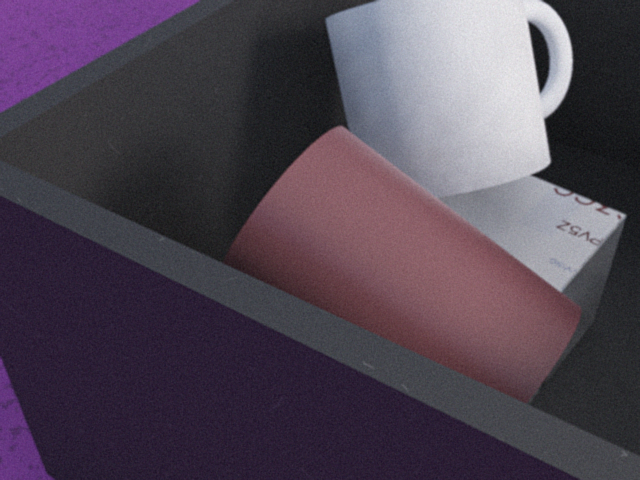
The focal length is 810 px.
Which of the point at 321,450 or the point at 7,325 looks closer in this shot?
the point at 321,450

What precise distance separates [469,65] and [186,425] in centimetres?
17.0

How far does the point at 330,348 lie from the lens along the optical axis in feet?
0.61

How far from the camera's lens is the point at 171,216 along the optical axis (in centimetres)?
34.8

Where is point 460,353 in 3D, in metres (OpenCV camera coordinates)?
(0.041, 0.033, 0.236)

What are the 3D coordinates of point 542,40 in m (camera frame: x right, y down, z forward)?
(0.141, -0.127, 0.513)

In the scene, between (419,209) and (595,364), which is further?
(595,364)

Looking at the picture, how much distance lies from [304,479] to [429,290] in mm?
65

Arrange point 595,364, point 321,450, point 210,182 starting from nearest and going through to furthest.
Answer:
point 321,450, point 210,182, point 595,364

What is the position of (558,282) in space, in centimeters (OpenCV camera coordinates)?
(10.0, 1.8, 34.0)

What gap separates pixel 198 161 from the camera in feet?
1.15

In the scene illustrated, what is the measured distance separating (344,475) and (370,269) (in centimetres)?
6.1

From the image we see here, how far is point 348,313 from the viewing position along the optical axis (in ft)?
0.80

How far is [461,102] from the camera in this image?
1.024 feet

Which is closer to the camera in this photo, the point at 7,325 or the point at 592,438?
the point at 592,438

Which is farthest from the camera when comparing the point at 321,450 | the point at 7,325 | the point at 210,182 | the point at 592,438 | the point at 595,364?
the point at 595,364

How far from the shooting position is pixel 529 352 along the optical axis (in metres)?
0.24

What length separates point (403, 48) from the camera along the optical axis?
0.31 m

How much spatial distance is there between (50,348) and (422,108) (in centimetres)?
16.3

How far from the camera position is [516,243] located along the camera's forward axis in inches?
14.12

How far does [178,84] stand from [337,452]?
0.567ft

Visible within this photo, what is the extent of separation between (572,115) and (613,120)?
0.087ft

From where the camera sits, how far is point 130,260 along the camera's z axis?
0.693 feet
